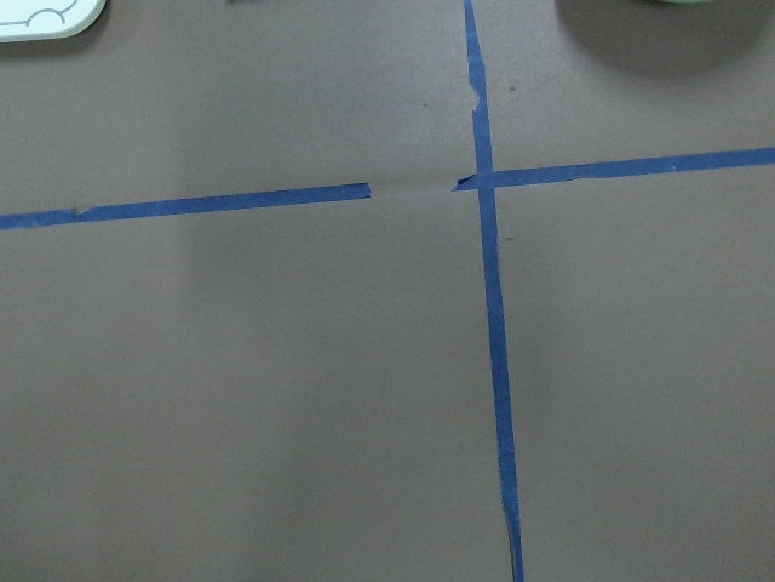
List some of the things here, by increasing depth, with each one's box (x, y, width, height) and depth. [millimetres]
blue tape: [455, 148, 320, 44]; 335 mm
blue tape: [464, 0, 60, 582]; 346 mm
blue tape: [0, 183, 371, 47]; 352 mm

